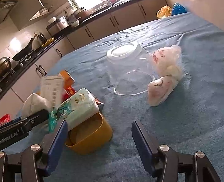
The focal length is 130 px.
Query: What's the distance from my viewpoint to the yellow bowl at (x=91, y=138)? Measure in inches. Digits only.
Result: 6
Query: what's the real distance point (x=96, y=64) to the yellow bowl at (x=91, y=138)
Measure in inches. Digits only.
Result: 11
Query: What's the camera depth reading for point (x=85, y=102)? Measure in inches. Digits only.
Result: 7
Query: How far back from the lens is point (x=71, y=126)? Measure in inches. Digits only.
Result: 6
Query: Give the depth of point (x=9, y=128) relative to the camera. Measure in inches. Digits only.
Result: 5
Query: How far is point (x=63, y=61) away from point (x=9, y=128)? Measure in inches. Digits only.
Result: 21
